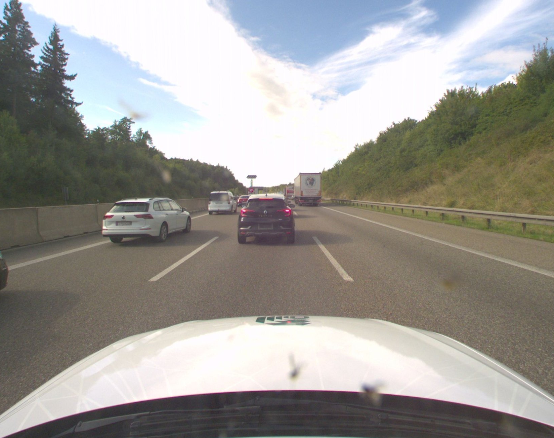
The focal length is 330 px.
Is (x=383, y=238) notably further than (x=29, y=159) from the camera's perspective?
No

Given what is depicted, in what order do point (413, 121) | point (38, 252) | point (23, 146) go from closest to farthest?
1. point (38, 252)
2. point (23, 146)
3. point (413, 121)

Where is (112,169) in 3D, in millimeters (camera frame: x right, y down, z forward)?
(-36224, -10972, 71332)

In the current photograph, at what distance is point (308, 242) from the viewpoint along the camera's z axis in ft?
33.7

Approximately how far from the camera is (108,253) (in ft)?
30.8

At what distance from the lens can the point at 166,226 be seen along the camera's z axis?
36.5 feet

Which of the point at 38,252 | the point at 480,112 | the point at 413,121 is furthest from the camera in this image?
the point at 413,121

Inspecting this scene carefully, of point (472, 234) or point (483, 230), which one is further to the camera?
point (483, 230)

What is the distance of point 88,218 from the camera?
13.8 meters

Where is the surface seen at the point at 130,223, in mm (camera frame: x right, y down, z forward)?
(-4425, 96, 9907)

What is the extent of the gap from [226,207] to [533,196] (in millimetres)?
18943

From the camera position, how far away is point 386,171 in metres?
47.0

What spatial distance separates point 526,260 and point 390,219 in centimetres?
1149

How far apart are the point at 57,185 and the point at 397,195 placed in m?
43.7

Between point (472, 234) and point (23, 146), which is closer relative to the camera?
point (472, 234)

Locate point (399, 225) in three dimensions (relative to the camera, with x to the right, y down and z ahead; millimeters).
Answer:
(5853, 241, 15521)

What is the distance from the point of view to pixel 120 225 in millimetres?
9965

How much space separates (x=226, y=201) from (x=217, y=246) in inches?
608

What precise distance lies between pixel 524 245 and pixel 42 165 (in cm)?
4718

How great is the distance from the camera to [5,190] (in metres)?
34.3

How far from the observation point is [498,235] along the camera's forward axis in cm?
1142

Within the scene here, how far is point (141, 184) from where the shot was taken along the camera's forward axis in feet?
232

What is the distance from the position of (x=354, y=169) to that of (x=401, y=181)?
4041 centimetres
